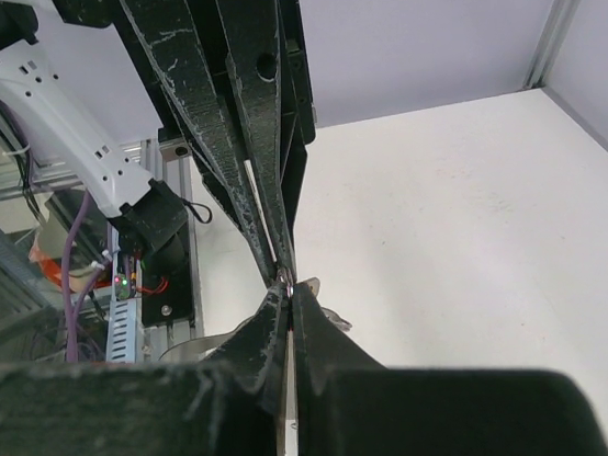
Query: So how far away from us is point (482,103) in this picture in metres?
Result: 0.837 m
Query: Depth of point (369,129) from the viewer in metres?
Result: 0.803 m
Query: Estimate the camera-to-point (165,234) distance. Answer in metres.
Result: 0.523 m
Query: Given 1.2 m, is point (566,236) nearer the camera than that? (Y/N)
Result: Y
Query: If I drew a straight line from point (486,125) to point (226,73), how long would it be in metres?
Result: 0.749 m
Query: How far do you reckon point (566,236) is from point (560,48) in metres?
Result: 0.428 m
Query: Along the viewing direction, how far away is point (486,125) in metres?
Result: 0.794 m
